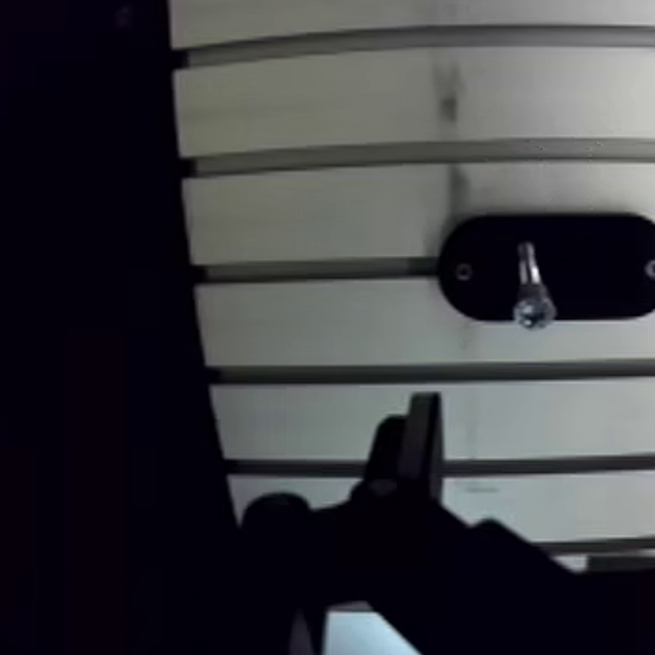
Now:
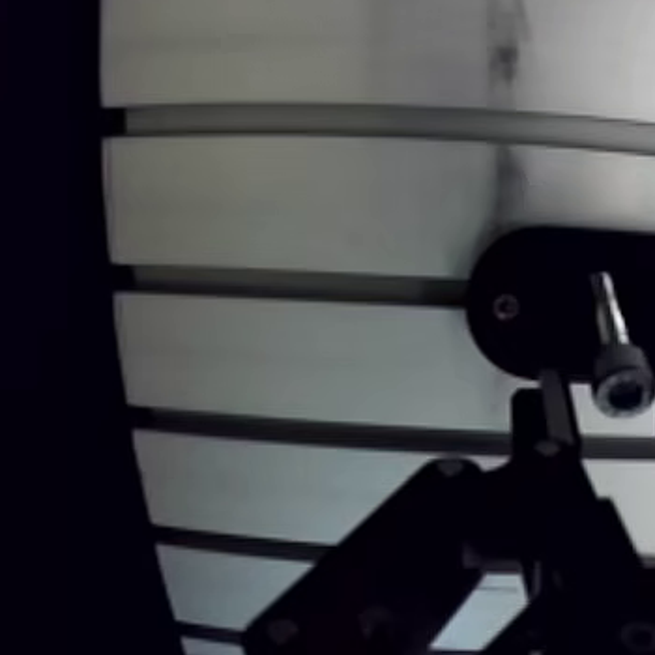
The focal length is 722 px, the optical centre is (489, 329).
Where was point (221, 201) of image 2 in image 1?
[266, 216]
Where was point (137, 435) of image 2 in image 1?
[213, 389]
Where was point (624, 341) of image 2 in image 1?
[535, 283]
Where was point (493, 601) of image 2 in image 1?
[482, 497]
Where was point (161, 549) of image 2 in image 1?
[231, 478]
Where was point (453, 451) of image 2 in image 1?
[437, 380]
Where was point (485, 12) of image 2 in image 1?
[433, 75]
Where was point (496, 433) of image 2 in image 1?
[468, 363]
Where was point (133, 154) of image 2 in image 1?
[203, 189]
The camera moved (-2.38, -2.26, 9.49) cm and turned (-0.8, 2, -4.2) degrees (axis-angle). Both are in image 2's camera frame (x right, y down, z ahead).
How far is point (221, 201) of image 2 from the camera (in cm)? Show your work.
Same point in image 1: (266, 216)
Lens distortion: too large to triangulate
Estimated depth ≈ 20.1 cm
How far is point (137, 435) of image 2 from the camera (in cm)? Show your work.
Same point in image 1: (213, 389)
Lens distortion: too large to triangulate
Estimated depth ≈ 22.7 cm
